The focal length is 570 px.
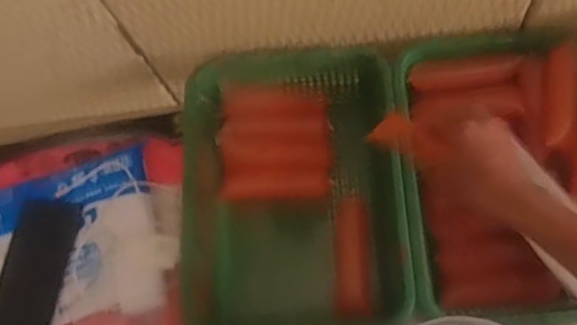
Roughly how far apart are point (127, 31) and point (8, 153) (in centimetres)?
25.1

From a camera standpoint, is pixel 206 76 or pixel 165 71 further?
pixel 165 71

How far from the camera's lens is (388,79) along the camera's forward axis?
27.84 inches

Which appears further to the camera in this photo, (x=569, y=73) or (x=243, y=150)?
(x=243, y=150)

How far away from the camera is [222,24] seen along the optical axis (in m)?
0.713

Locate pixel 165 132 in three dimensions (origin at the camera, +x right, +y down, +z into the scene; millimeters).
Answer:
(-168, -42, 819)

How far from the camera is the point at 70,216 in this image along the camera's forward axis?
0.777 m

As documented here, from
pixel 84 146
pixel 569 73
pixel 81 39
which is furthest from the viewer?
pixel 84 146

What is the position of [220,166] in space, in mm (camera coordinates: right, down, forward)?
(-88, 4, 771)

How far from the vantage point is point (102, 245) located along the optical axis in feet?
2.444

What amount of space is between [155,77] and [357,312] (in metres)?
0.443

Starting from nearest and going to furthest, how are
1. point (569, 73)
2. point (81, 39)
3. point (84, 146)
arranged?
point (569, 73), point (81, 39), point (84, 146)

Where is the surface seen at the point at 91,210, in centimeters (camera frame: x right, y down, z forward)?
(-25.0, 6.0, 77.4)

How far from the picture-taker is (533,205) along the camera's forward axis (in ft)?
1.628

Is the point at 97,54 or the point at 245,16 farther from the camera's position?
the point at 97,54

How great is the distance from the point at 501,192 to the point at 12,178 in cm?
65.6

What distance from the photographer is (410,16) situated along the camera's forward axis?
0.688 meters

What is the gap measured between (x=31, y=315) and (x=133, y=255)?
149mm

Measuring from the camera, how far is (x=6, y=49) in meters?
0.755

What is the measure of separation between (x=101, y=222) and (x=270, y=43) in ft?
1.027

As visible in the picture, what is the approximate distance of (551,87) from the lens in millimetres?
678

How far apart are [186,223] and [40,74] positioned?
1.002 feet

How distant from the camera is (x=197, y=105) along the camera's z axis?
0.762 m
